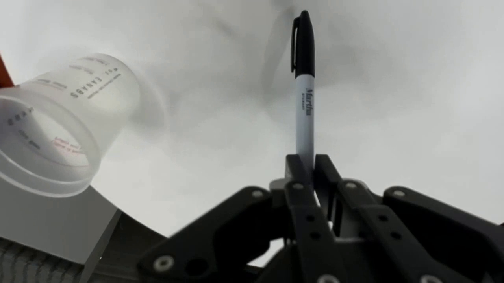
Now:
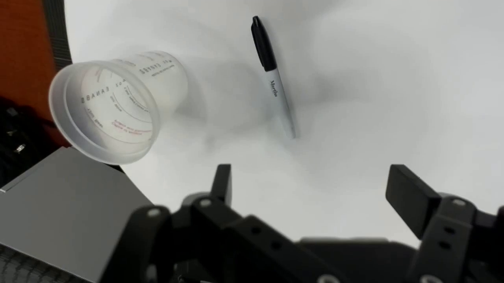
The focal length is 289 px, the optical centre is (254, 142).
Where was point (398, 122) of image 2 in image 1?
[364, 135]
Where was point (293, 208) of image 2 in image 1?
hidden
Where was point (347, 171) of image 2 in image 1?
hidden
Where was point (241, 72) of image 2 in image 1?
[198, 80]
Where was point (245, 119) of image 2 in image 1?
[206, 128]
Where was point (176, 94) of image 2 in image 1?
[124, 108]
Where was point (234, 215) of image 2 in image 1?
on the gripper
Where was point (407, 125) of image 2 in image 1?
[374, 139]
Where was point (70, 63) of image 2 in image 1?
hidden
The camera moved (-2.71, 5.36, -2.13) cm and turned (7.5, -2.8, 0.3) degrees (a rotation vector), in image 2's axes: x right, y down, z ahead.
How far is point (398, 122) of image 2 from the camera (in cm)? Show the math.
Same point in image 1: (364, 135)
Lens distortion: small
Corrected for the turn = (364, 135) rotated by (-7.5, 2.8, -0.3) degrees = (381, 173)
Parallax in y = 173 - 122 = 51 px
Pixels from centre = 173 - 142 = 31 px
Depth = (focal length × move down - pixels from centre × move ahead) / parallax = (289 × 5.36 - 31 × (-2.13)) / 51 = (1549.04 - (-66.03)) / 51 = 1615.07 / 51 = 31.7 cm
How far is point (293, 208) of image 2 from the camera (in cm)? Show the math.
Same point in image 1: hidden, so can't triangulate
Depth ≈ 39.8 cm
